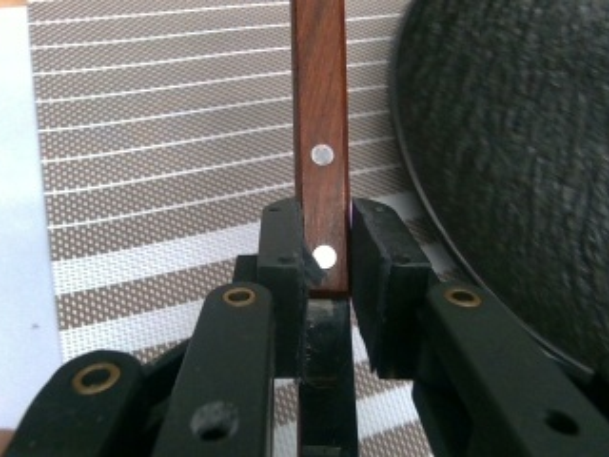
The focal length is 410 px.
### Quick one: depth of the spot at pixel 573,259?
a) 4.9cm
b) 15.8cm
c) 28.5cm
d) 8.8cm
b)

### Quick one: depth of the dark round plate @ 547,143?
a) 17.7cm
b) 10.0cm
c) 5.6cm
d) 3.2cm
a)

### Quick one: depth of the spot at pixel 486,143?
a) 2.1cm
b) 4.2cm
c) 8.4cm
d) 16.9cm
d)

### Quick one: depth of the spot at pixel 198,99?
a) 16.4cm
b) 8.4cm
a)

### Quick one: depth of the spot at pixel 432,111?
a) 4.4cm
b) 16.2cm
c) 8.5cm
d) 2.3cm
b)

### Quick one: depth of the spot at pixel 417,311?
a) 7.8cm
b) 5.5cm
a)

